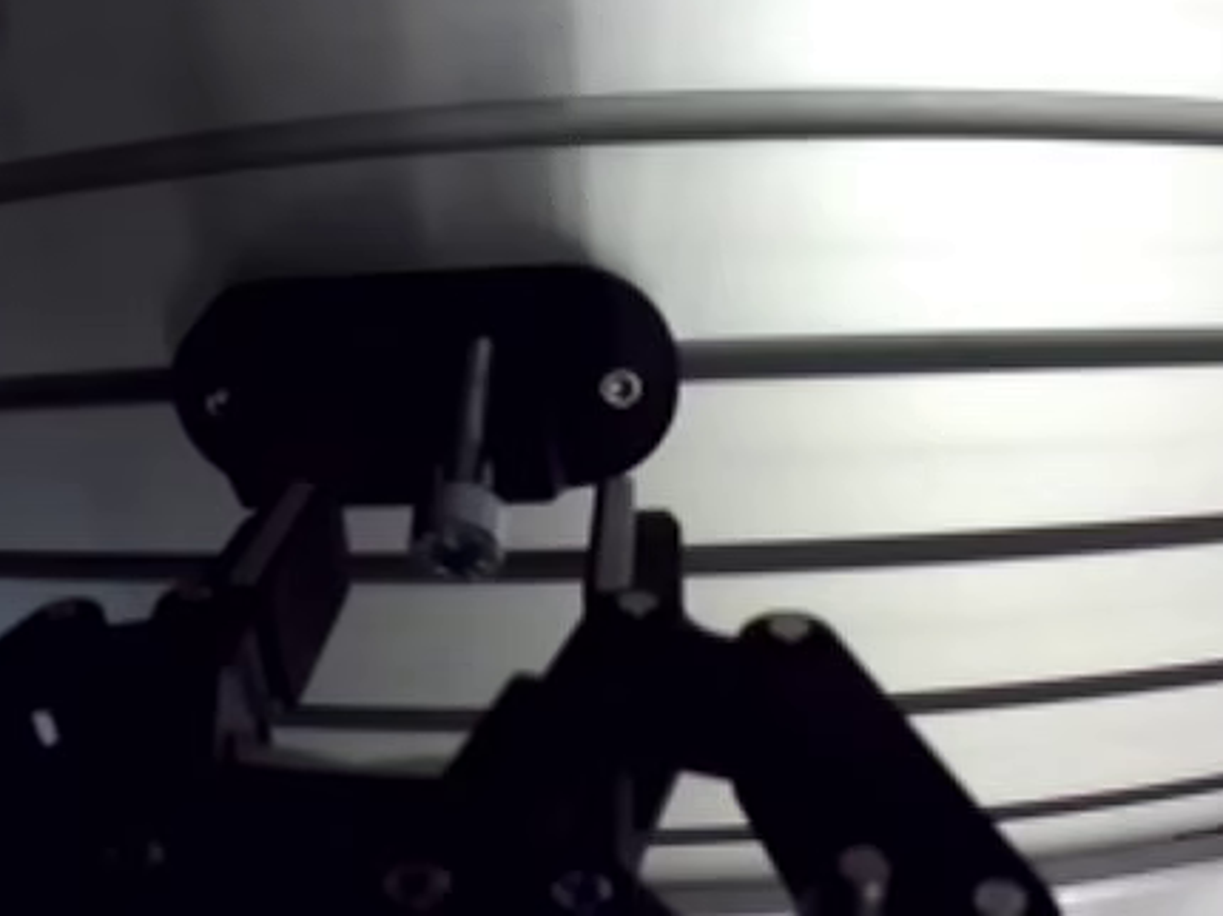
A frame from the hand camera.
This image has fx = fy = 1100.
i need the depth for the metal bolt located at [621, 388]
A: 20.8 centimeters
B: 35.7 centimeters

A: 20.8 centimeters

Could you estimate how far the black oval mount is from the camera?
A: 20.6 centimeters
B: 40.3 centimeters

A: 20.6 centimeters

